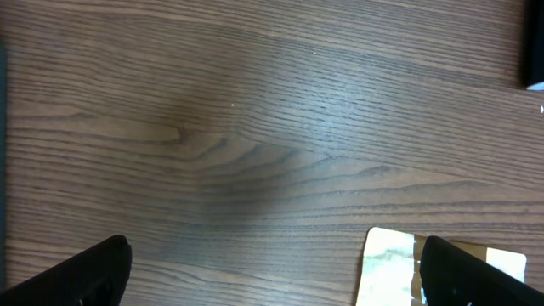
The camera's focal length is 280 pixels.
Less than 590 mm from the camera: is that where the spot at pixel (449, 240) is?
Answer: Yep
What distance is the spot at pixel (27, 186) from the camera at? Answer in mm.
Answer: 235 mm
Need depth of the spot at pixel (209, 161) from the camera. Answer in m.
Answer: 0.238 m
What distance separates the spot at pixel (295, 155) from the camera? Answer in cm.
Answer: 24.1 cm
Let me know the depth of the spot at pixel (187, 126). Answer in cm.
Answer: 23.4 cm
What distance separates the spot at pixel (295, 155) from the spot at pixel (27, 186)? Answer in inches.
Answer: 9.2 in
